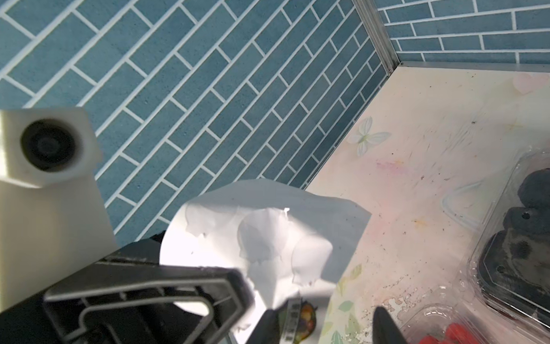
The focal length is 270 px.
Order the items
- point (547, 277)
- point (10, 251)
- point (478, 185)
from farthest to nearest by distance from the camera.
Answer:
point (478, 185) → point (547, 277) → point (10, 251)

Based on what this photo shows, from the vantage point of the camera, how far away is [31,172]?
0.408 feet

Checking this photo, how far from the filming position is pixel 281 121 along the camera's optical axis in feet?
2.112

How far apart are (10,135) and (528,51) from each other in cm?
68.1

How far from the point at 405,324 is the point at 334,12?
0.616 m

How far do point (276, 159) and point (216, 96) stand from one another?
200 millimetres

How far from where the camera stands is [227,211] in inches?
4.33

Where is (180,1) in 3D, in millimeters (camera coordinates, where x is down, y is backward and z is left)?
(-275, -488, 158)

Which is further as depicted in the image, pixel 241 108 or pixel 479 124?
pixel 241 108

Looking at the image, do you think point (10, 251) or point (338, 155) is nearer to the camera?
point (10, 251)

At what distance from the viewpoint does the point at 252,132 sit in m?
0.620

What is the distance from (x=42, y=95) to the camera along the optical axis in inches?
17.89

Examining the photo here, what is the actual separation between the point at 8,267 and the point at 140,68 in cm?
43.9

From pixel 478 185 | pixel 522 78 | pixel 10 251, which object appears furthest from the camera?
pixel 522 78

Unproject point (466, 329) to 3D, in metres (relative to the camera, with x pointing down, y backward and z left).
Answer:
(0.175, -0.287, -0.227)

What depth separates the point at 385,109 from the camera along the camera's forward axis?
2.037ft

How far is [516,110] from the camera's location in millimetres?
400

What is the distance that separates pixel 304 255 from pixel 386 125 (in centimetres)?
57.1

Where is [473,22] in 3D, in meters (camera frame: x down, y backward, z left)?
(-0.278, -0.467, -0.395)

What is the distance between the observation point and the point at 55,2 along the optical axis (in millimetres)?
428

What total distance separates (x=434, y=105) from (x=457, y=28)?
0.158 meters

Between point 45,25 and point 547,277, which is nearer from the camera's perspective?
point 547,277

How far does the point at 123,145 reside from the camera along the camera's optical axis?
521mm
